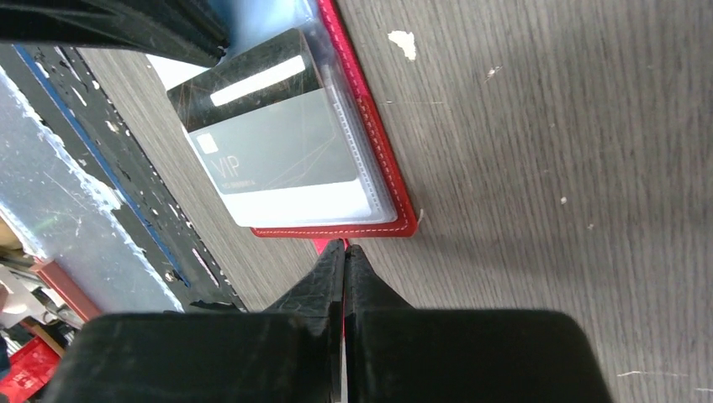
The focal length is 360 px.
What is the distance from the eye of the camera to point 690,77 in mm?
81

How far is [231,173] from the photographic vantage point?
166 mm

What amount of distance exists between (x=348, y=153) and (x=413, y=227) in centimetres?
4.0

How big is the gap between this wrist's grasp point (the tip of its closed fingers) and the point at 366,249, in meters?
0.023

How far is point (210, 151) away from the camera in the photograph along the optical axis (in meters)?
0.165

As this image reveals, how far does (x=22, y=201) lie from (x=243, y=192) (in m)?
0.457

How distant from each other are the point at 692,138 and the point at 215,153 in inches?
6.44

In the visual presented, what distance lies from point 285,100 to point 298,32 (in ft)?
0.079

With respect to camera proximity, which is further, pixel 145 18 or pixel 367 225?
pixel 367 225

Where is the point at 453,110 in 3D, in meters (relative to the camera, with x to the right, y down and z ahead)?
(0.031, -0.030, 0.112)

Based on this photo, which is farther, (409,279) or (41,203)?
(41,203)

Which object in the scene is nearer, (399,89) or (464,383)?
(464,383)

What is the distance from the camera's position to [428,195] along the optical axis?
0.135 m

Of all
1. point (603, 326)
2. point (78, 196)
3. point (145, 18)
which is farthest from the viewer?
point (78, 196)

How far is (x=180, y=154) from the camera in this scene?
0.679 ft

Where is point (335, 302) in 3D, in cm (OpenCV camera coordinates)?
(-0.4, 2.3, 8.5)

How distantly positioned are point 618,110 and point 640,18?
0.83 inches

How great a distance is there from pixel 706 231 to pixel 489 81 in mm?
70

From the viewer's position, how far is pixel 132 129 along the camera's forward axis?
22.0 cm

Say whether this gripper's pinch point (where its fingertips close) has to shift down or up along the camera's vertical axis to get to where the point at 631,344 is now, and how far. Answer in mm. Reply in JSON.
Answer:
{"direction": "down", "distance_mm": 31}

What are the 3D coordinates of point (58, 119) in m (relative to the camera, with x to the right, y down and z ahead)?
(-0.209, -0.062, 0.256)

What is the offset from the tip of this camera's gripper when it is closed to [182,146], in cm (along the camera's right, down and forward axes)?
(-9.1, -5.1, 5.2)

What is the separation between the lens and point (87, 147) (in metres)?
0.259

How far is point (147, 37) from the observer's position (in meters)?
0.111

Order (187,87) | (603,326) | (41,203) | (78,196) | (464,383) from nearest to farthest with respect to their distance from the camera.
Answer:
1. (464,383)
2. (603,326)
3. (187,87)
4. (78,196)
5. (41,203)

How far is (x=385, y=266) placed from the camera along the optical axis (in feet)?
0.556

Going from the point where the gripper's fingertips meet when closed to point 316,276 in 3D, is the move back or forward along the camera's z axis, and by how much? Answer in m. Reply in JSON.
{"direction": "back", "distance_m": 0.046}
